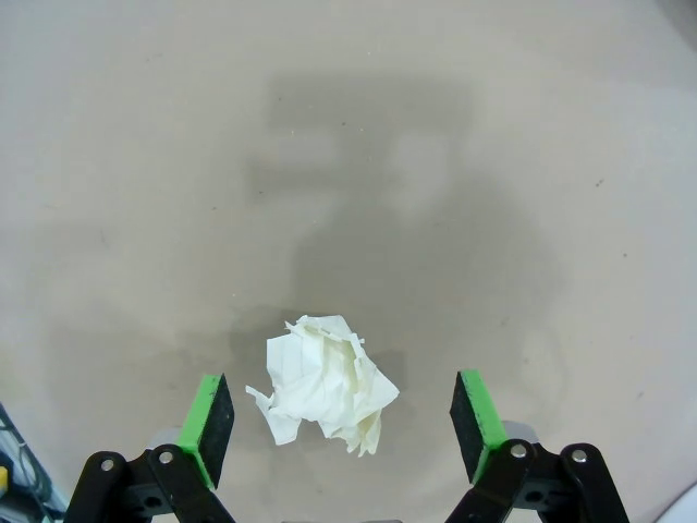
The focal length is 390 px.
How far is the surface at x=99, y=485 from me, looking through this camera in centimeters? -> 7.2
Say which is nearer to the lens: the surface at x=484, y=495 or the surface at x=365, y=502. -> surface at x=484, y=495
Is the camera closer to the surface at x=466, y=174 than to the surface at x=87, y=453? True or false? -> true
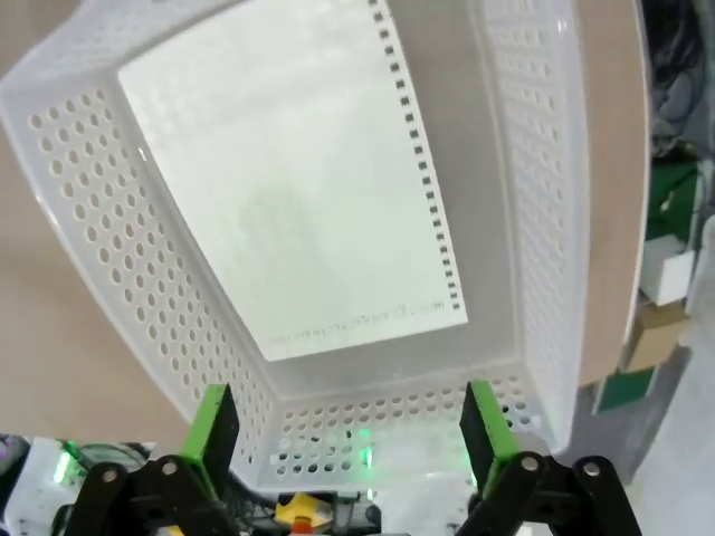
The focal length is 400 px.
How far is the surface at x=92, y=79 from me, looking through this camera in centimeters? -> 15.5
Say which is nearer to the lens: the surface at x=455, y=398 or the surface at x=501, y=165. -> surface at x=501, y=165
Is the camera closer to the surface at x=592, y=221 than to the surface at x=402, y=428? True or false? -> true
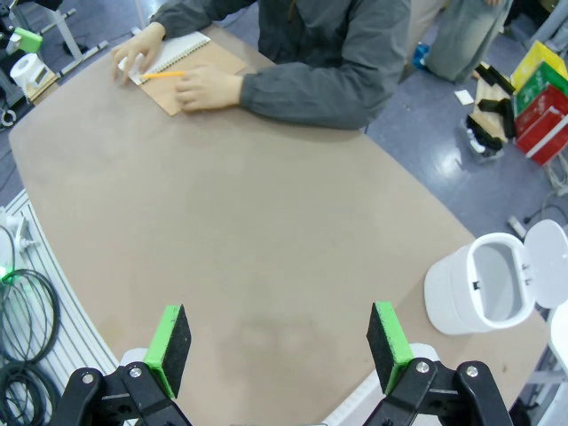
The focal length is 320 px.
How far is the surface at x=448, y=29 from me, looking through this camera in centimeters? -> 153.8
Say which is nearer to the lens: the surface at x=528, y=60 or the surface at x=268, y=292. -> surface at x=268, y=292
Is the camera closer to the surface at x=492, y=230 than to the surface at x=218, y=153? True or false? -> false
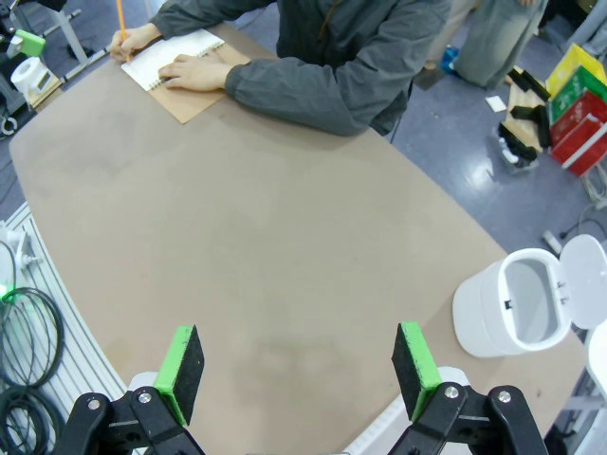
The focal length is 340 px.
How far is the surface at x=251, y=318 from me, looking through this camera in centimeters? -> 47.8
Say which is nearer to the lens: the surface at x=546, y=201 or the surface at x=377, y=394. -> surface at x=377, y=394
